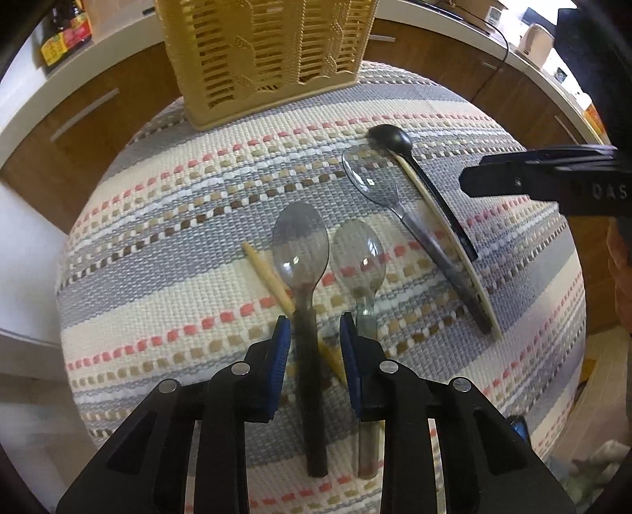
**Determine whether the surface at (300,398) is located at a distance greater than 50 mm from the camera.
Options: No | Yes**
Yes

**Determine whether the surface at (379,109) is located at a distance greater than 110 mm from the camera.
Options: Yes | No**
Yes

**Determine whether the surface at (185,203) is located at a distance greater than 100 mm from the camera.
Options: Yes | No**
Yes

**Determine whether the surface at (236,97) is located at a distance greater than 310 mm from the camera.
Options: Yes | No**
No

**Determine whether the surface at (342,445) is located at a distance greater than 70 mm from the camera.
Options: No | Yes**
Yes

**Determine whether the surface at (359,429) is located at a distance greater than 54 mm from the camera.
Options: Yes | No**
Yes

